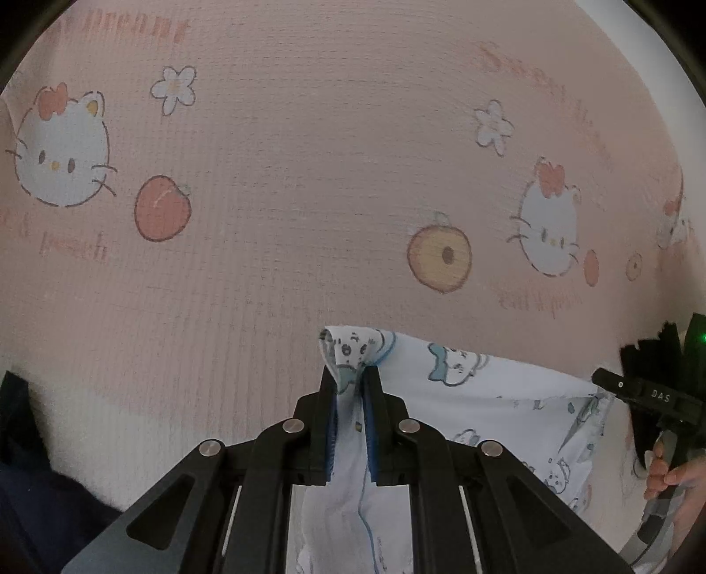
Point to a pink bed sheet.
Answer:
(309, 177)

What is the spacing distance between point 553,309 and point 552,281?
3.6cm

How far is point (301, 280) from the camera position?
8.16 inches

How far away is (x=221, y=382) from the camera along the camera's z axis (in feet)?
0.571

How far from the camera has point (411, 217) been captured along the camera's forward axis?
219 mm

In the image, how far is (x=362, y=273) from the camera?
0.713 feet

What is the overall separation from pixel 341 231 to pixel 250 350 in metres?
0.115

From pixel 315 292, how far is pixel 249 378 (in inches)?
3.25

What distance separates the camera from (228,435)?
0.159m

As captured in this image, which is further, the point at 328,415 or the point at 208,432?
the point at 208,432

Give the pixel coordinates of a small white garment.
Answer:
[494, 398]

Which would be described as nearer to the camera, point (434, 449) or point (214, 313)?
point (434, 449)

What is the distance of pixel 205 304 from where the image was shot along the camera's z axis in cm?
18.9

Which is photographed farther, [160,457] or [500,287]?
[500,287]

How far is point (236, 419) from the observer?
16.6 cm

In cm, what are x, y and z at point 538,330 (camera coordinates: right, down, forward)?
(21.4, 3.7, 25.5)

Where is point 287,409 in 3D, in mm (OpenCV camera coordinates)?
(-45, 78, 177)

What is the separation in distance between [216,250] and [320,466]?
18.4cm

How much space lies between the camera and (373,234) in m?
0.216
